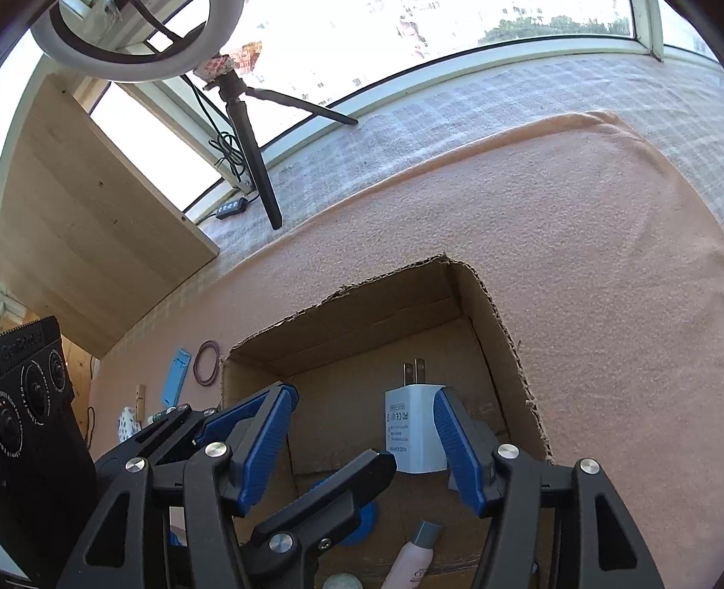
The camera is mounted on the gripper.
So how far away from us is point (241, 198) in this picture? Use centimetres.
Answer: 40.1 centimetres
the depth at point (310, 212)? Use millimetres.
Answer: 323 millimetres
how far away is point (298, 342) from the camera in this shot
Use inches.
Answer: 7.5 inches
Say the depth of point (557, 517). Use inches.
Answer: 2.1 inches
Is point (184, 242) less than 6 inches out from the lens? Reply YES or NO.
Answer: NO
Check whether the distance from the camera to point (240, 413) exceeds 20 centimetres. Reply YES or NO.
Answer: NO
